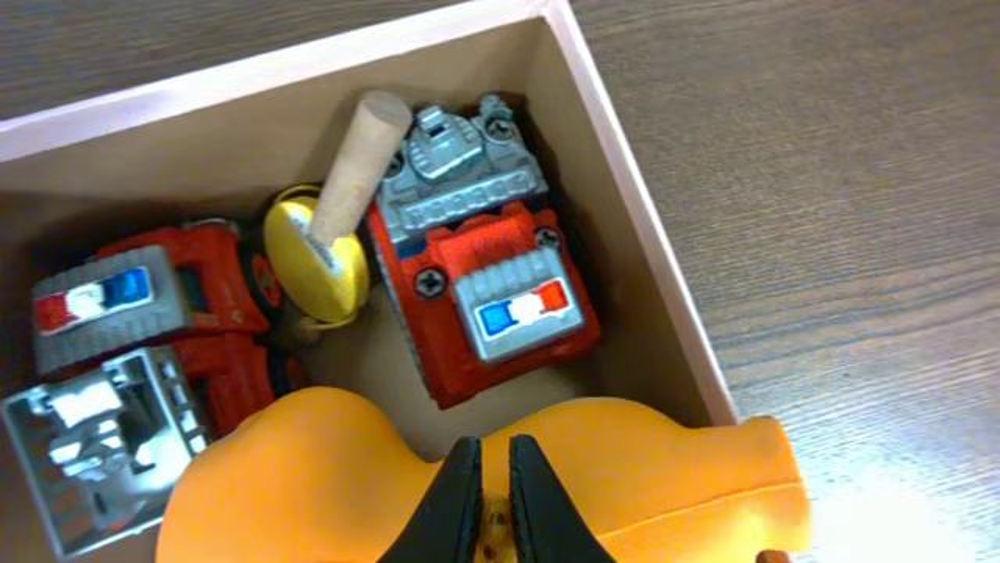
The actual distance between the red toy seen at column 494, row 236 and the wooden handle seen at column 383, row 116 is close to 5cm.
